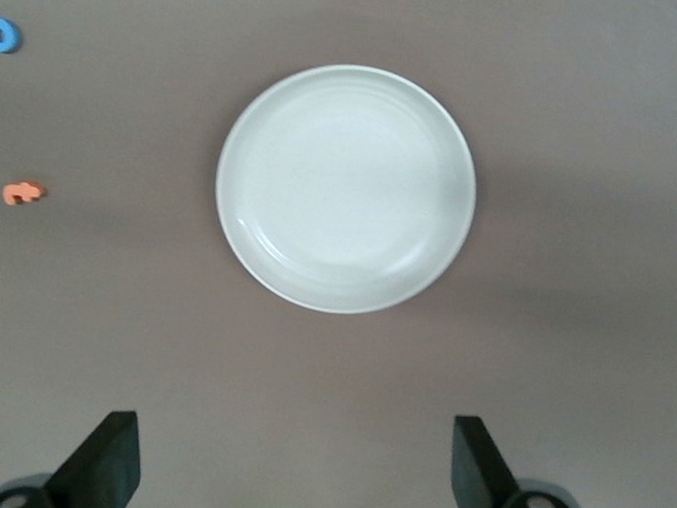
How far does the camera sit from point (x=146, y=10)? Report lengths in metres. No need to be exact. Approx. 0.39 metres
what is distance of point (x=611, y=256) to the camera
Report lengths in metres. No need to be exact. Approx. 0.45 metres
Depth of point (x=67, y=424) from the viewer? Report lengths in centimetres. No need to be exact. Approx. 53 centimetres
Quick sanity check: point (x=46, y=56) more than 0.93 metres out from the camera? No
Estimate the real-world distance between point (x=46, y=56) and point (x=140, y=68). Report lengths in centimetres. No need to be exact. Approx. 7 centimetres
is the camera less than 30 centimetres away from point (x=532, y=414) No
